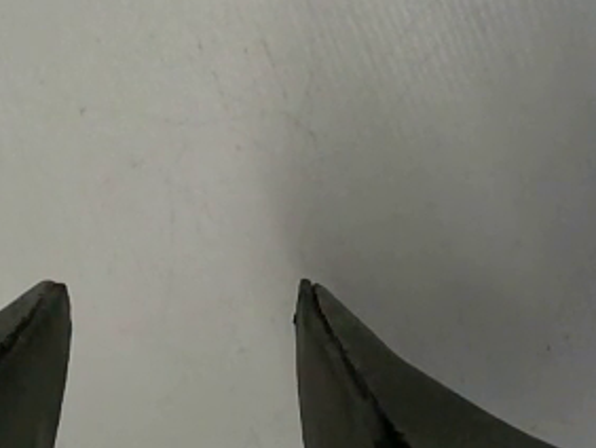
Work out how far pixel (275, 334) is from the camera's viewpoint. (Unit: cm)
31.3

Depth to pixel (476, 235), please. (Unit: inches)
10.5

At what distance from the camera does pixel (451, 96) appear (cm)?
25.9

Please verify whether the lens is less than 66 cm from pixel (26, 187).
Yes

